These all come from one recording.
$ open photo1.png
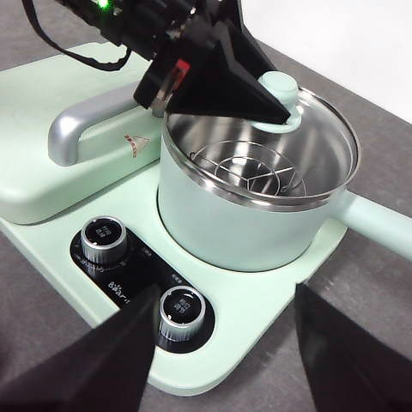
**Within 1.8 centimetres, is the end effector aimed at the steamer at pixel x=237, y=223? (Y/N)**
N.

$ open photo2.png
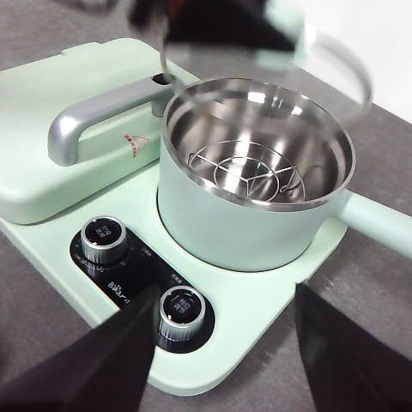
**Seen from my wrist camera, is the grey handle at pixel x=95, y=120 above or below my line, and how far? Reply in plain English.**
Nudge it 2.3 centimetres up.

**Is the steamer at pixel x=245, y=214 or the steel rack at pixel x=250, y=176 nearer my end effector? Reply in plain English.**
Looks like the steamer.

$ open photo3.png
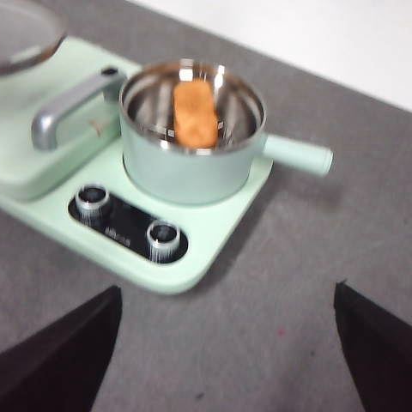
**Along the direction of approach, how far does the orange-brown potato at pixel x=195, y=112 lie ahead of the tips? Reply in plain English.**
The orange-brown potato at pixel x=195, y=112 is 31.3 centimetres ahead.

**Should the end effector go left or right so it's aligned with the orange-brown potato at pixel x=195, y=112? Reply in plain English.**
Looks like left.

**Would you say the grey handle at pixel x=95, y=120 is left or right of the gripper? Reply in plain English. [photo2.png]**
Easy: left.

